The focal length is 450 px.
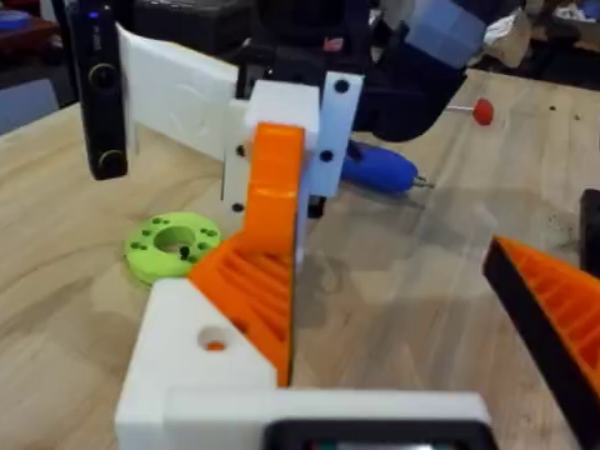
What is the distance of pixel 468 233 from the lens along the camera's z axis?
1.581ft

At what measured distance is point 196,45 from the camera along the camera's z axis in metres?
0.713

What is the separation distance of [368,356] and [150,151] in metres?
0.392

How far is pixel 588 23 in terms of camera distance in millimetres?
1415

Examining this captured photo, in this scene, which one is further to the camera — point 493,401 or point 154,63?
point 493,401

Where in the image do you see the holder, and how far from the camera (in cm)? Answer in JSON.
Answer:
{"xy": [145, 255], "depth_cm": 39.4}

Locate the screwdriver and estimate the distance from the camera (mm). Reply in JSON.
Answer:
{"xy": [385, 168], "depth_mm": 508}

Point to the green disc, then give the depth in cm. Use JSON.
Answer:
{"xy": [174, 241], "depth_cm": 43.2}

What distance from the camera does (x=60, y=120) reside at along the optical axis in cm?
63.9

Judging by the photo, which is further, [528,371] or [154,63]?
[528,371]

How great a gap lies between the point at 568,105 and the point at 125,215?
71.9cm

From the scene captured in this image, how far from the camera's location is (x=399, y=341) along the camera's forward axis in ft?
1.192

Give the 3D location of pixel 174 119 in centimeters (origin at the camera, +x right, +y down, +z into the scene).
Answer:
(-8.0, -6.8, 28.8)

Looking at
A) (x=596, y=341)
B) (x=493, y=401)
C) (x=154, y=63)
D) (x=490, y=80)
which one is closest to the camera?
(x=596, y=341)

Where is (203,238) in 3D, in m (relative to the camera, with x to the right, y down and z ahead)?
(-0.090, 0.012, 0.417)

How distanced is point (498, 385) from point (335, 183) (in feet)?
0.662

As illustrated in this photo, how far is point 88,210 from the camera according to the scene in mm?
474

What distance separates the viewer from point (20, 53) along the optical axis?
1.426 meters

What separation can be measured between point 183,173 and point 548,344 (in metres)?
0.451

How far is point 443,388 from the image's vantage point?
13.10 inches
